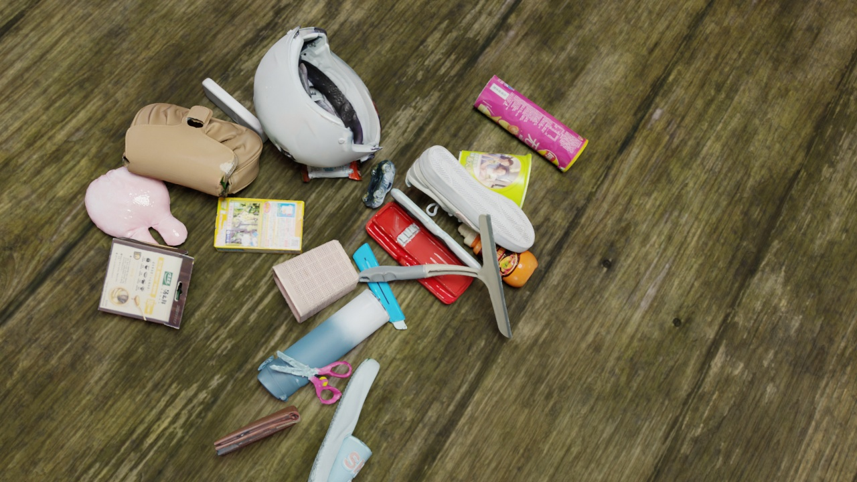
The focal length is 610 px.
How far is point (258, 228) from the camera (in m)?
1.000
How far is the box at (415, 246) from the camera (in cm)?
101.9
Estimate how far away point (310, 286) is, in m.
0.937
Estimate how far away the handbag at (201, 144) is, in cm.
98.2
